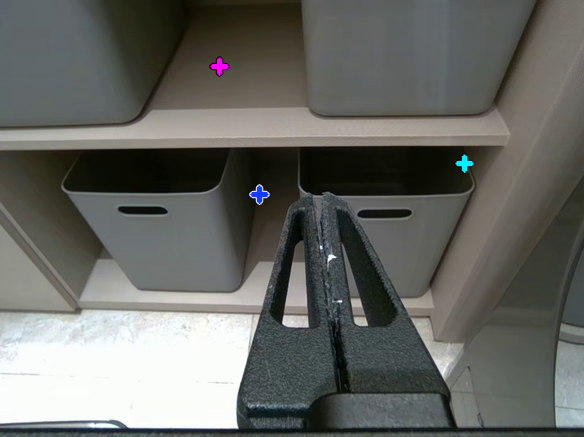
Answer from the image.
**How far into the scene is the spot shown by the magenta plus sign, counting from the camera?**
About 62.4 cm

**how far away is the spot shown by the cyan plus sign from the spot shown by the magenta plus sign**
About 41.0 cm

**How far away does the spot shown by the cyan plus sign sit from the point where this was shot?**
About 59.8 cm

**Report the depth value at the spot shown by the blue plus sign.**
About 98.7 cm

